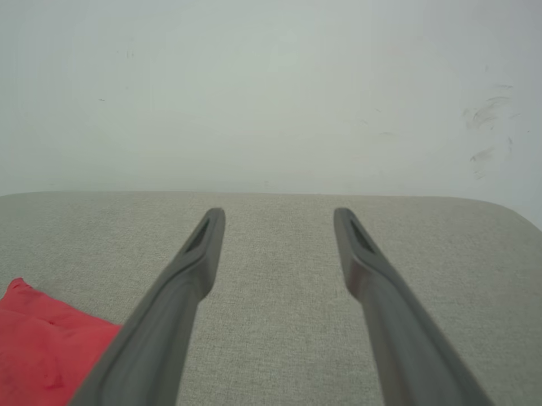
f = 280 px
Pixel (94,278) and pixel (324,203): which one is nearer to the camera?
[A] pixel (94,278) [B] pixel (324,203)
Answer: [A]
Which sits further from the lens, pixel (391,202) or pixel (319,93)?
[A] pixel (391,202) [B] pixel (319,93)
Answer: [B]
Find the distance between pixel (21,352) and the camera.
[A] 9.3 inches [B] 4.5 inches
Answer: [A]
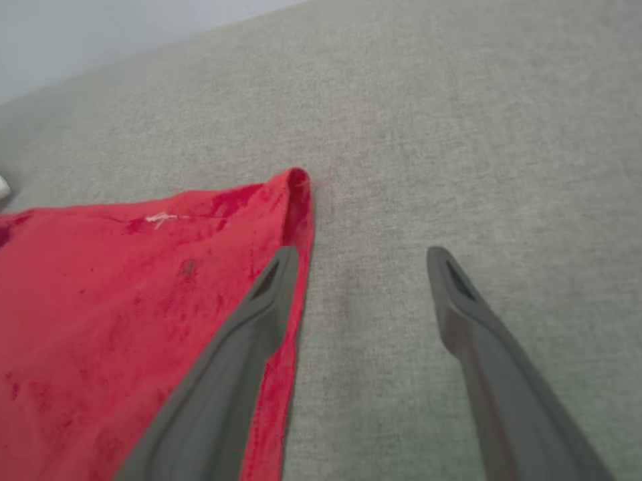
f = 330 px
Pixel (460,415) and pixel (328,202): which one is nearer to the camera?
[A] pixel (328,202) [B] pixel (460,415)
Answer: [B]
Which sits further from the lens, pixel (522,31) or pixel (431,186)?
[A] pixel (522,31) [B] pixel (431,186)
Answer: [A]
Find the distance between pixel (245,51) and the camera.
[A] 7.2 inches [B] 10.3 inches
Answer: [B]
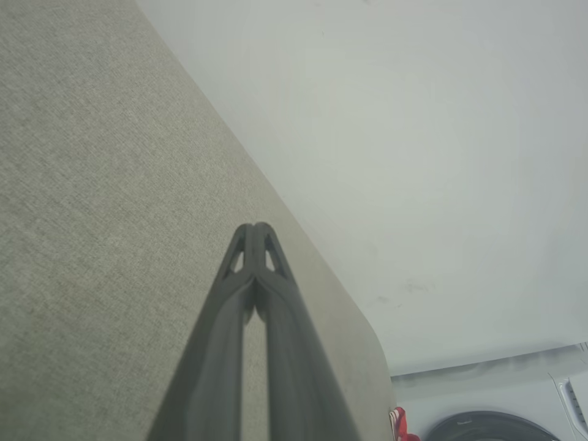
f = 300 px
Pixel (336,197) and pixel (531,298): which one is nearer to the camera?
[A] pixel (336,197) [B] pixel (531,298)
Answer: [A]
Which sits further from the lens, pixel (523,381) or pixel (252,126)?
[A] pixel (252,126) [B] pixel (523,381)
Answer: [B]
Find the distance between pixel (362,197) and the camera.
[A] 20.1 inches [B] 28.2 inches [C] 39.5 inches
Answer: [B]
